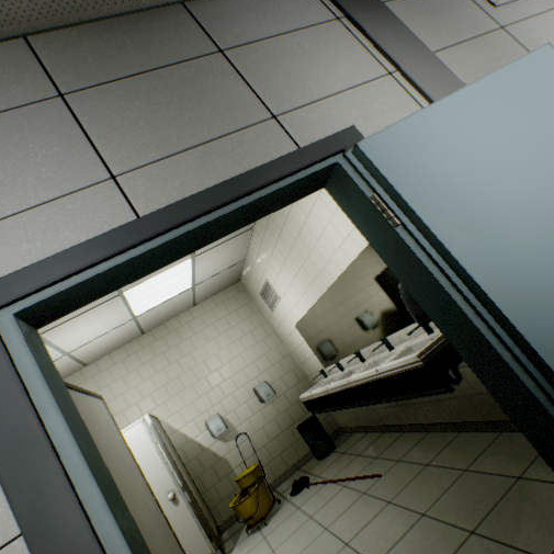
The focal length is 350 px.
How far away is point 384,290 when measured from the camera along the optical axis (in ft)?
10.9

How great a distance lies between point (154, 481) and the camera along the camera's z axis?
4.09 metres

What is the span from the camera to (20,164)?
1.36m

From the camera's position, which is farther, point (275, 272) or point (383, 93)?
point (275, 272)

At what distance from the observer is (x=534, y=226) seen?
1.61 meters

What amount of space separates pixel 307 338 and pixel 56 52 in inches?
177

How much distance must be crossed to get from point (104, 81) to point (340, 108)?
114cm

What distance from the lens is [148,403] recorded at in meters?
5.58

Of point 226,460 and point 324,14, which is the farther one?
point 226,460

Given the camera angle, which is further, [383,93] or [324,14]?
[324,14]

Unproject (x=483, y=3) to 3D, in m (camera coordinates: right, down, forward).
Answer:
(1.43, -1.90, 2.59)

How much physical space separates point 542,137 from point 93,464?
2.39m

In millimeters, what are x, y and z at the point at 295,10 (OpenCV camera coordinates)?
(104, -1548, 2123)

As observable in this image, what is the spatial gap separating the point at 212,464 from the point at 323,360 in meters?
2.43

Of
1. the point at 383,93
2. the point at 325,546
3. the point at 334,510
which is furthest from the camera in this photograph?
the point at 334,510

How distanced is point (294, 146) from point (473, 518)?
2478 mm

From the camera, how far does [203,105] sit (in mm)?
1679

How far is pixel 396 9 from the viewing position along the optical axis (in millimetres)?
2342

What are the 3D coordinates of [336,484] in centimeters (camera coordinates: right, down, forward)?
(69, 245, 406)

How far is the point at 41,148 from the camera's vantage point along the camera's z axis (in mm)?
1407

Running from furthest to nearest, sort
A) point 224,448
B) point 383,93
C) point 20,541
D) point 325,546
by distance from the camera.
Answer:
point 224,448 > point 325,546 > point 383,93 > point 20,541

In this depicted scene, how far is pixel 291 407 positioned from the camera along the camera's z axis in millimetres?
6027

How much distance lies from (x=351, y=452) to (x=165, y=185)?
458 centimetres
